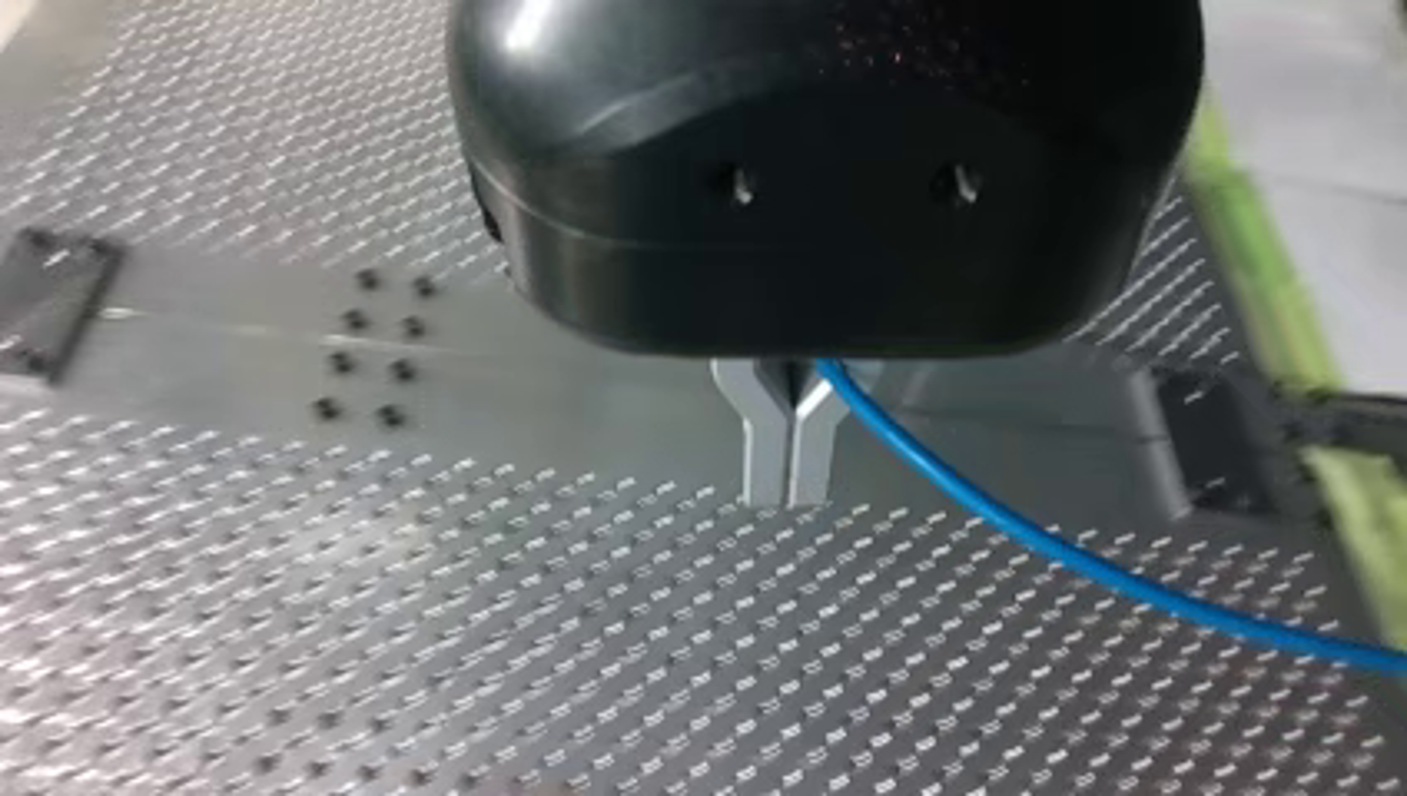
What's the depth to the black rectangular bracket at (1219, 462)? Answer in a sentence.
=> The black rectangular bracket at (1219, 462) lies at roughly 561 millimetres from the camera.
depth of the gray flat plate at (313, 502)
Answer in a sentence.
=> The gray flat plate at (313, 502) appears at a camera distance of 471 millimetres.
